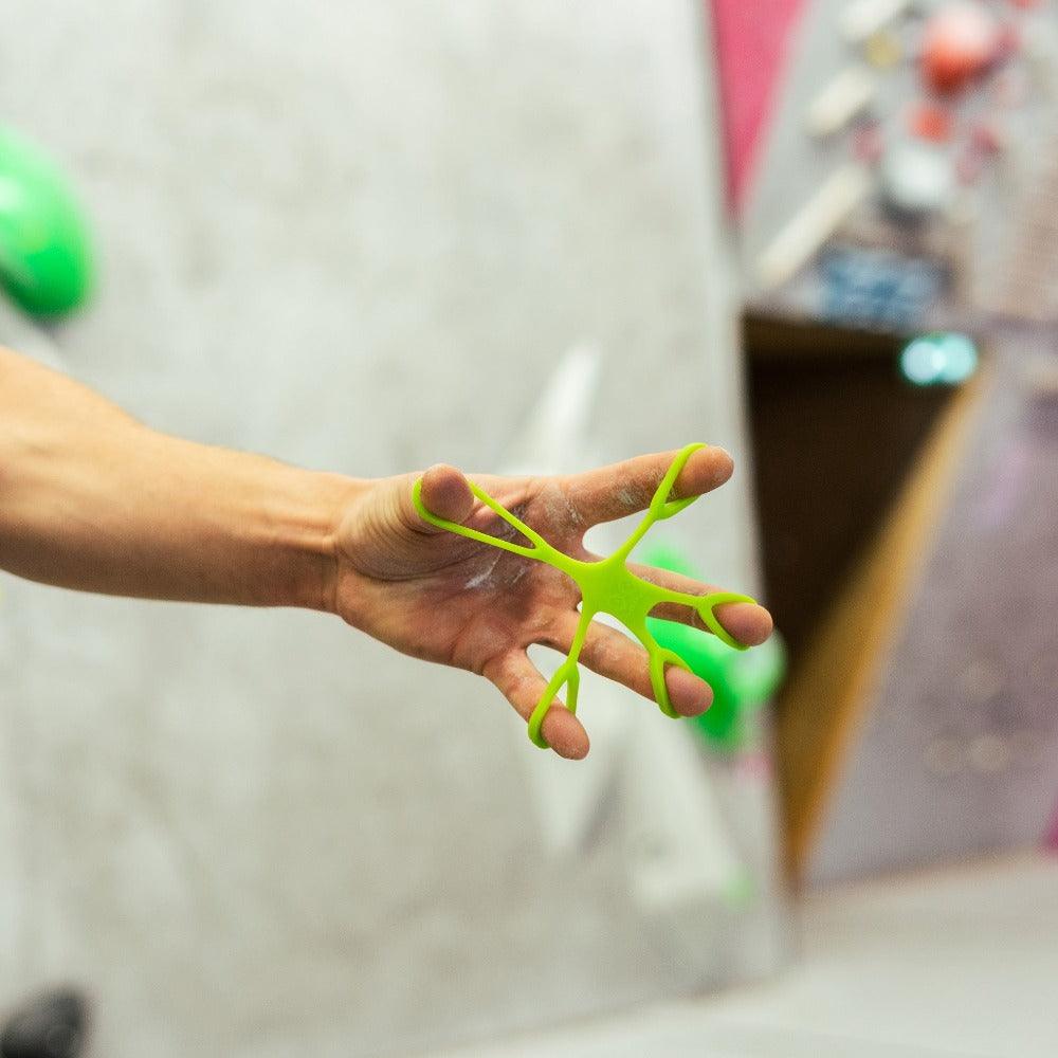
[request] How far is the large green hold near x=719, y=667 from me, looking through this camera?
[reply] Close to 7.4 feet.
